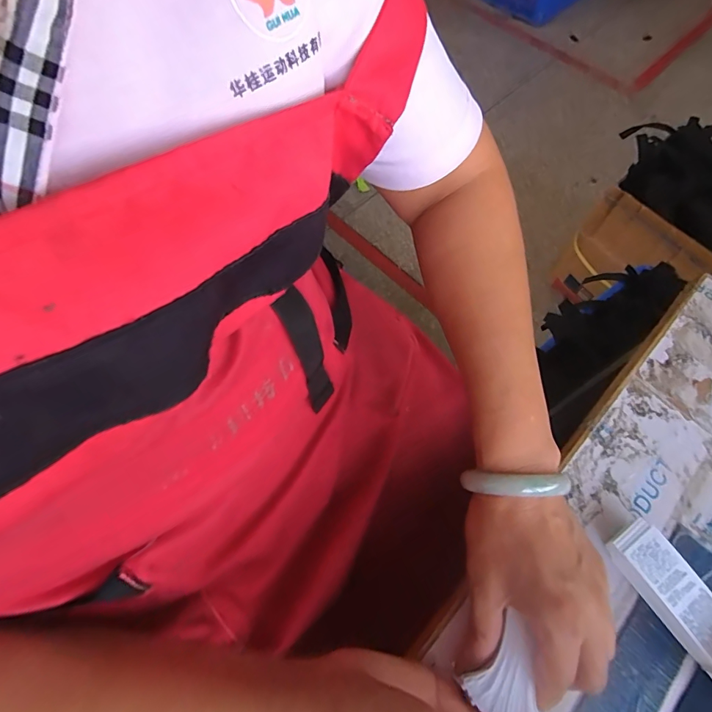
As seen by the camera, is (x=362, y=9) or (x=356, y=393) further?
(x=356, y=393)

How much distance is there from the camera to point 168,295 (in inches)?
6.49

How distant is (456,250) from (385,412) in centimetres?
16.3

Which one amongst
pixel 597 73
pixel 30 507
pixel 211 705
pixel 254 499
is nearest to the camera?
pixel 30 507

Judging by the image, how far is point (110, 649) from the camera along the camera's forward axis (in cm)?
25.8

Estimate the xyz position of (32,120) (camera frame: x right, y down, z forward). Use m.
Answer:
(-0.100, -0.074, 0.134)

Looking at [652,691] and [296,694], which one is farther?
[652,691]

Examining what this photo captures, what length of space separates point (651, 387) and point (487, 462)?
0.199 m

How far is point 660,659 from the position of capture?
0.277m

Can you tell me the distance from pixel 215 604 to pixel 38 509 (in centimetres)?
18.3

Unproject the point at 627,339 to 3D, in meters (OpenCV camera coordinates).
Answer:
(0.543, -0.035, 0.787)

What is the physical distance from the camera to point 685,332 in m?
0.370

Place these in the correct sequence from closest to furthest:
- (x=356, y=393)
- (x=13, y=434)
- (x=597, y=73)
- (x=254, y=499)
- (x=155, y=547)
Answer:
(x=13, y=434)
(x=155, y=547)
(x=254, y=499)
(x=356, y=393)
(x=597, y=73)

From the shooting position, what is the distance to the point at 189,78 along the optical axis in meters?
0.166

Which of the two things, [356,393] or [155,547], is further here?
[356,393]

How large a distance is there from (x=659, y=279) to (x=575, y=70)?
1.352 meters

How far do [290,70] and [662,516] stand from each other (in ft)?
1.271

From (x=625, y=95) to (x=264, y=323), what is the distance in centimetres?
199.9

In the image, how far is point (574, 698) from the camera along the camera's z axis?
0.277m

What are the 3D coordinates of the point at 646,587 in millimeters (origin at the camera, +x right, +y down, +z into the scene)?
(195, 154, 275)

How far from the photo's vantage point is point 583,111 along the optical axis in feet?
5.105

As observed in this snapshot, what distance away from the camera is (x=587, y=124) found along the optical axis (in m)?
1.516

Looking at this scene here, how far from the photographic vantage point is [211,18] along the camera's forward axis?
0.517 ft
